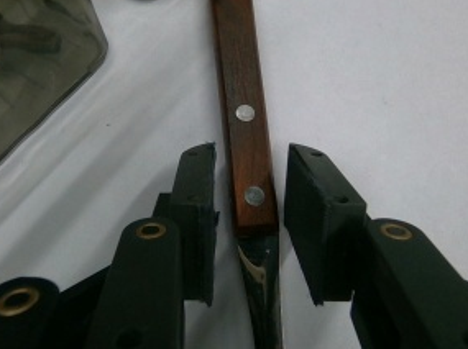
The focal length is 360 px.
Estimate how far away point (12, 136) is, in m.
0.112
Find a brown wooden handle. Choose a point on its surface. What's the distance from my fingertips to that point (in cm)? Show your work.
Where the fingertips would meet: pixel (250, 176), depth ≈ 11.4 cm
Brown wooden handle: pixel (242, 105), depth ≈ 11.3 cm
Forward = object depth − fingertip depth = 11.3 − 11.4 = -0.1 cm
Right of the fingertips ≈ -0.3 cm
Down from the fingertips ≈ -2.2 cm
Total distance = √(forward² + right² + down²) = √((-0.1)² + (-0.3)² + (-2.2)²) = 2.2 cm
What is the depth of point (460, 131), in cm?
12.2
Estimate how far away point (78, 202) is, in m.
0.111
